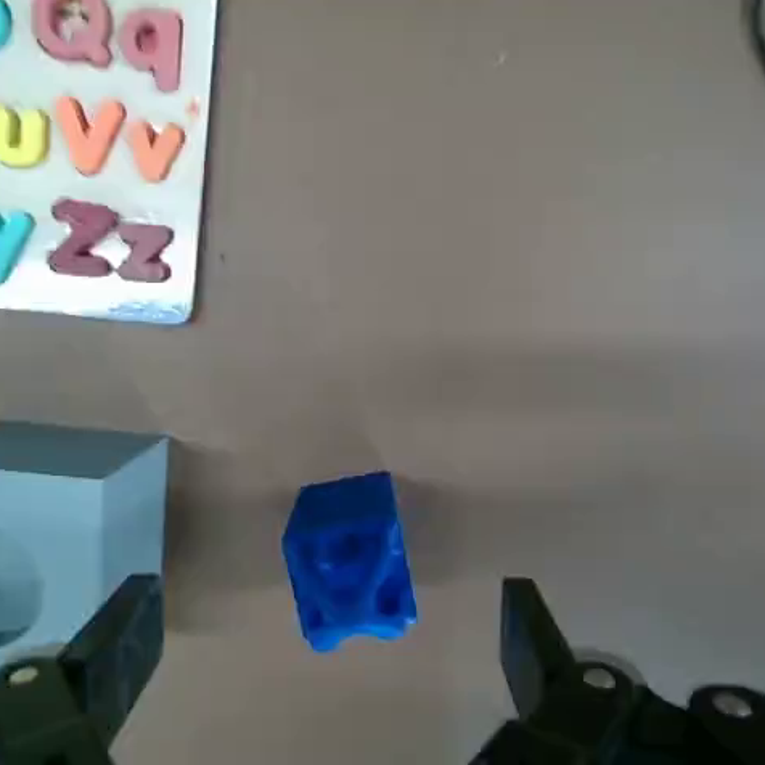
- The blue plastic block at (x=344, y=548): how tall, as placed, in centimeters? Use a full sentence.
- In this pose, the height of the blue plastic block at (x=344, y=548) is 8.9 cm.
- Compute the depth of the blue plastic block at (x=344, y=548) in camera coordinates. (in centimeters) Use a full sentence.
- The camera depth at the blue plastic block at (x=344, y=548) is 23.7 cm.
